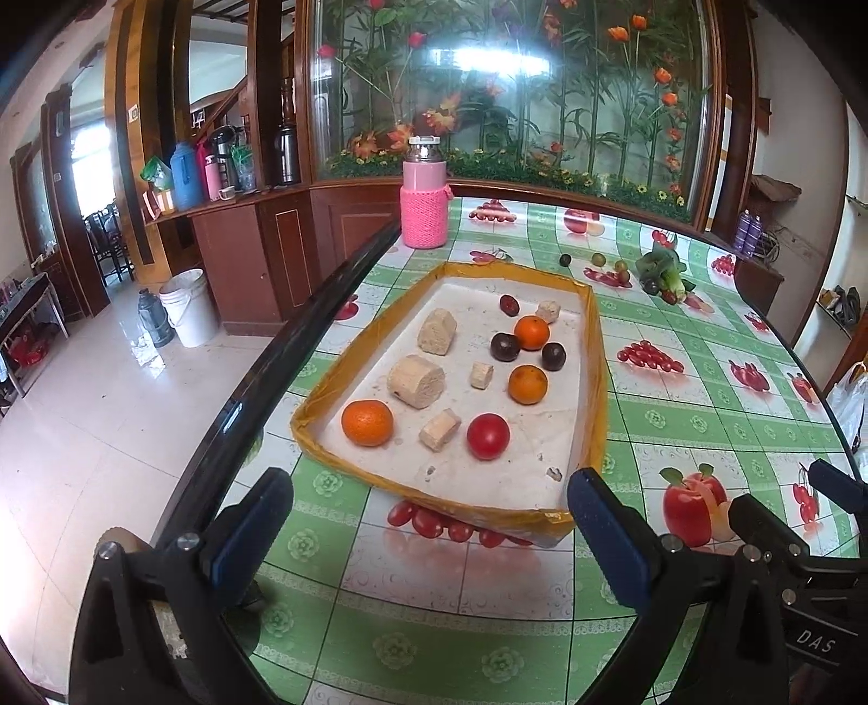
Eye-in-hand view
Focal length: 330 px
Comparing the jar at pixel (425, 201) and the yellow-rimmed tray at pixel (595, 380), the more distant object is the jar.
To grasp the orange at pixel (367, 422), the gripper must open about 4 centimetres.
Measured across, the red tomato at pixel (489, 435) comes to 3 centimetres.
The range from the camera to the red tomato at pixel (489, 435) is 21 centimetres.
